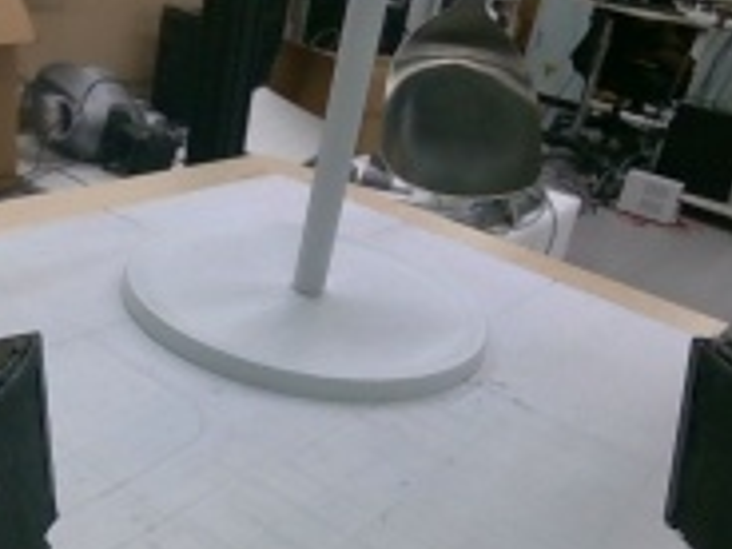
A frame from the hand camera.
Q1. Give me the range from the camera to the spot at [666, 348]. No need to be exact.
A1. 56 centimeters

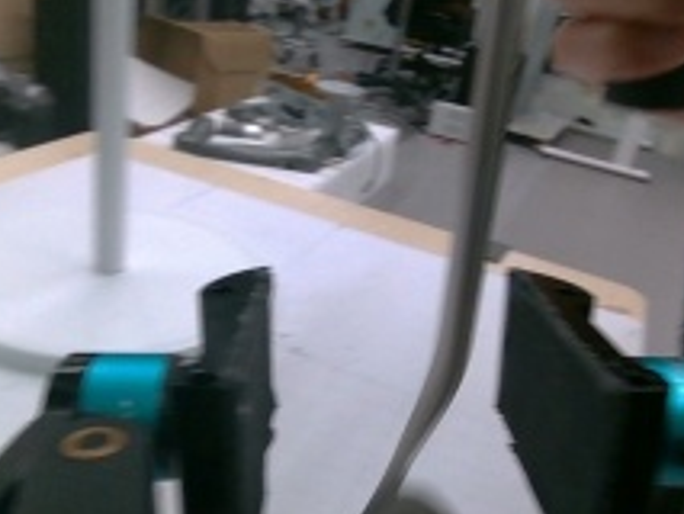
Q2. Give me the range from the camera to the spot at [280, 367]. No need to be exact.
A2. 39 centimeters

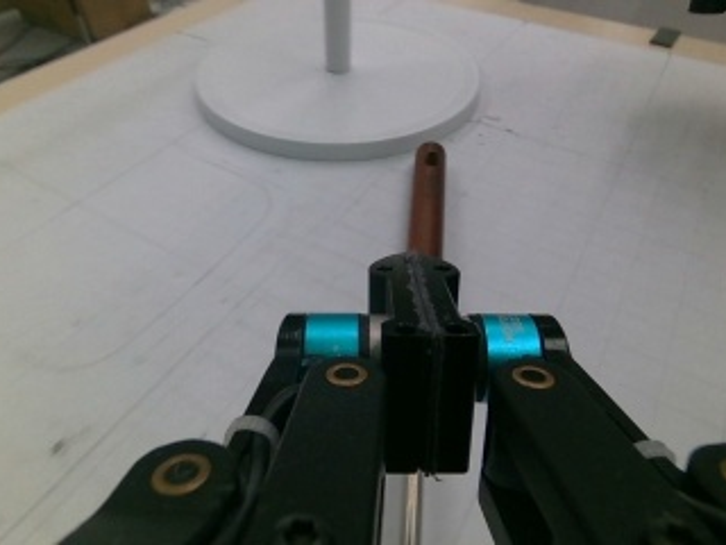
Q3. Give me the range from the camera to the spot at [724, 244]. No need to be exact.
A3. 26 centimeters

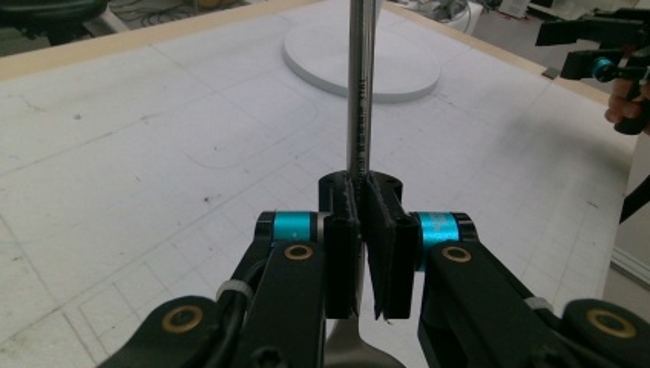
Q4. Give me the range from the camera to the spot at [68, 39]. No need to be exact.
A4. 94 centimeters

